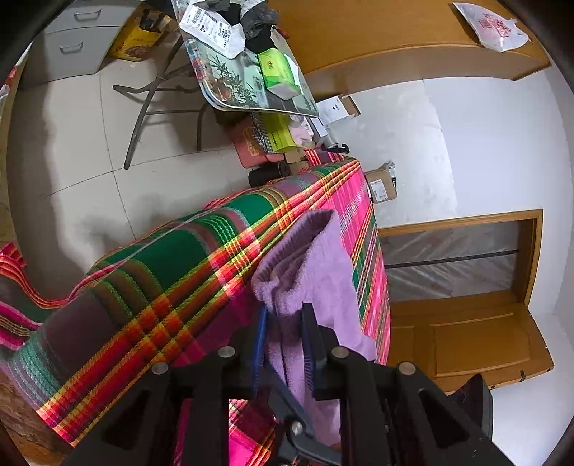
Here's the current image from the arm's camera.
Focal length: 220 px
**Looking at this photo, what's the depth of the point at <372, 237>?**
It's about 59.9 centimeters away.

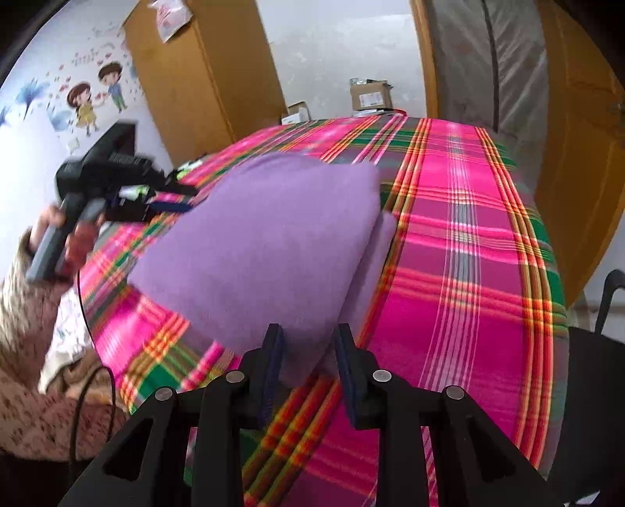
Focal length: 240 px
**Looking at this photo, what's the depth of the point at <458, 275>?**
It's about 16.4 centimeters away.

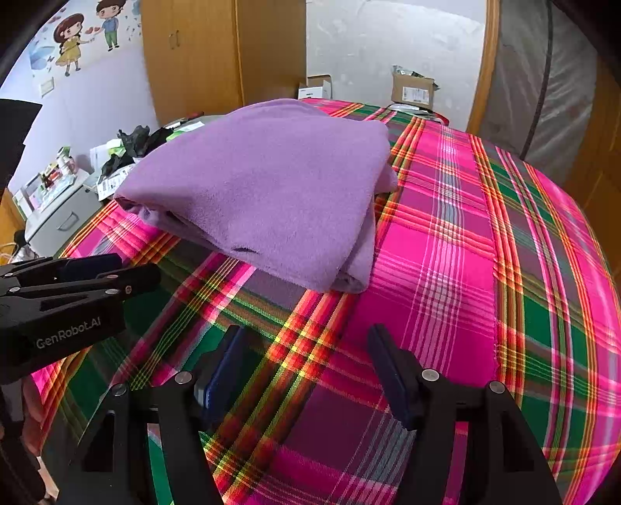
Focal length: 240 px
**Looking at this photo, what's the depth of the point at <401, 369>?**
It's about 7.5 centimeters away.

